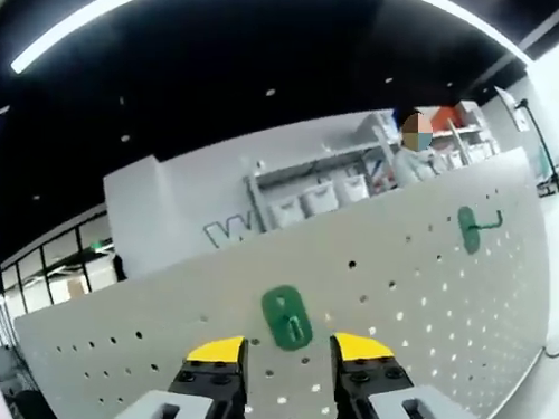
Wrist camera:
Question: Looking at the picture, what's the actual width of the green hook located at (286,317)?
Answer: 2.6 centimeters

Question: What's the length of the vector from the pegboard located at (415,288) to the green hook located at (286,317)?
Answer: 10.0 centimeters

Question: Camera distance of the green hook located at (286,317)?
Answer: 14.4 centimeters

